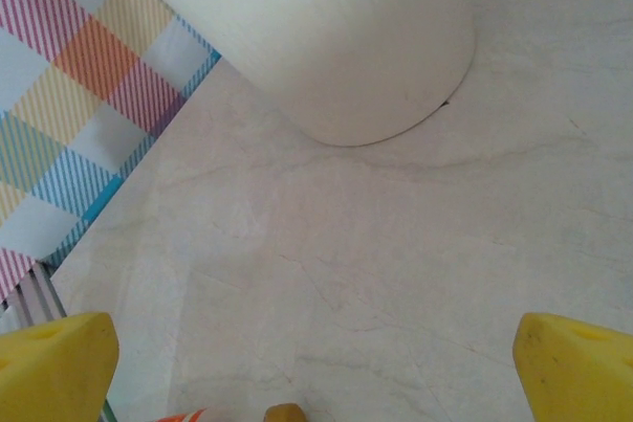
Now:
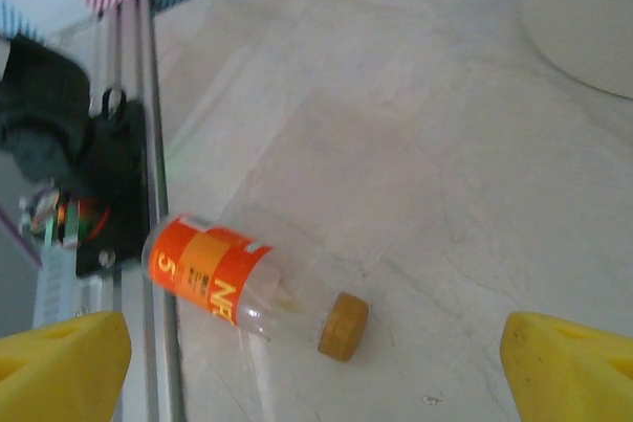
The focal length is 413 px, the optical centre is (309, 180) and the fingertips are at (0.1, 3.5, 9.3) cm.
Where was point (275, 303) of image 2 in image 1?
out of view
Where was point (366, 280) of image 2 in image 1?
[293, 384]
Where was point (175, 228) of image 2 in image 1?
out of view
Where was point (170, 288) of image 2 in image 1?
out of view
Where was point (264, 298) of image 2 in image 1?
out of view
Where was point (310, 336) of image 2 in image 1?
out of view
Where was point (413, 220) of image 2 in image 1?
[303, 313]
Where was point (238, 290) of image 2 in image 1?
out of view
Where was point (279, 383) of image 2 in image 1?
out of view
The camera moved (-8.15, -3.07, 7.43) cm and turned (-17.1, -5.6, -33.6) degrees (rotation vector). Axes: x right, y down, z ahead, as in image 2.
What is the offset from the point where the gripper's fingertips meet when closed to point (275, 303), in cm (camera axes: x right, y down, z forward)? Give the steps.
In image 1: out of view, so can't triangulate
Depth by eye ≈ 28.5 cm
Right of the camera = (x - centre x) * depth / focal length = (275 - 309) * 28.5 / 413 = -2.3 cm
Down from the camera = (y - centre y) * depth / focal length = (303 - 180) * 28.5 / 413 = 8.5 cm
From the fingertips = (right, down, depth) - fingertips = (-2.3, 8.5, 28.5) - (0.1, 3.5, 9.3) = (-2.4, 5.0, 19.2) cm
Would the fingertips close on that exact spot? no
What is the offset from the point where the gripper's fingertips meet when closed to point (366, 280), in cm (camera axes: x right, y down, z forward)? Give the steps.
In image 1: (293, 384)
Lens distortion: small
Corrected for the turn = (293, 384) rotated by (17.1, 5.6, 33.6) degrees = (264, 225)
Disparity in x = 264 - 366 = -102 px
Pixels from centre = 264 - 309 = -45 px
Depth = (focal length * move right - pixels from centre * move ahead) / disparity = (413 * (-8.15) - (-45) * 7.43) / (-102) = (-3365.95 - (-334.35)) / (-102) = -3031.6 / (-102) = 29.7 cm
Right of the camera = (x - centre x) * depth / focal length = (366 - 309) * 29.7 / 413 = 4.1 cm
Down from the camera = (y - centre y) * depth / focal length = (280 - 180) * 29.7 / 413 = 7.2 cm
From the fingertips = (right, down, depth) - fingertips = (4.1, 7.2, 29.7) - (0.1, 3.5, 9.3) = (4.0, 3.7, 20.4) cm
Would the fingertips close on that exact spot? no
